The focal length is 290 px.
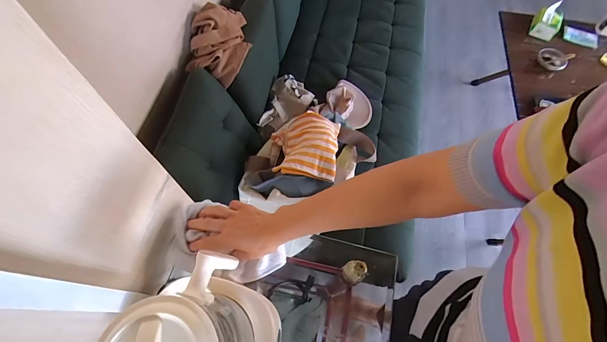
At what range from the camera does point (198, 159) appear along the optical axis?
74.4 cm

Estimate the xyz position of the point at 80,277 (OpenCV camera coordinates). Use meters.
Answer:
(-0.263, 0.125, 0.343)

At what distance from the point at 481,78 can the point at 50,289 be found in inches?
76.16

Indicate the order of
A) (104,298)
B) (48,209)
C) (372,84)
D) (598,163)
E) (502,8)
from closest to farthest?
(598,163)
(48,209)
(104,298)
(372,84)
(502,8)

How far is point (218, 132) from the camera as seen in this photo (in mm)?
822

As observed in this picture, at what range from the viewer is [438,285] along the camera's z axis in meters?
0.49

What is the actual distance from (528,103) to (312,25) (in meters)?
0.96

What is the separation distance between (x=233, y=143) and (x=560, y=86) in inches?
53.03

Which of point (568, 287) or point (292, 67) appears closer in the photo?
point (568, 287)

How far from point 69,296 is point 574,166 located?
48.0 cm

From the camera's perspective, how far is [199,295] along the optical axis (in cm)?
30.0

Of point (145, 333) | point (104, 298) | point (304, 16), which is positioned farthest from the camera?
point (304, 16)

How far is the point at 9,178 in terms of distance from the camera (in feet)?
0.84

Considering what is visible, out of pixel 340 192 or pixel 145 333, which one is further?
pixel 340 192

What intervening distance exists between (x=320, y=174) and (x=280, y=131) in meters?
0.22

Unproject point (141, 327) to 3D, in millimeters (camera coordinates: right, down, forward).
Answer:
(-143, 138, 257)

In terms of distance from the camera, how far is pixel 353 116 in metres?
1.12

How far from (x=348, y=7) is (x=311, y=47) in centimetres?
23.7

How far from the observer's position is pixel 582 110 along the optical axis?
8.35 inches

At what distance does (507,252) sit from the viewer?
0.885 feet

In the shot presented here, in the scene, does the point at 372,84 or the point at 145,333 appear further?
the point at 372,84

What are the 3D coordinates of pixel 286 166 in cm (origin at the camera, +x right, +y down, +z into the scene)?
(-4.4, -1.1, 76.6)

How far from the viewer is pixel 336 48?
1330 mm
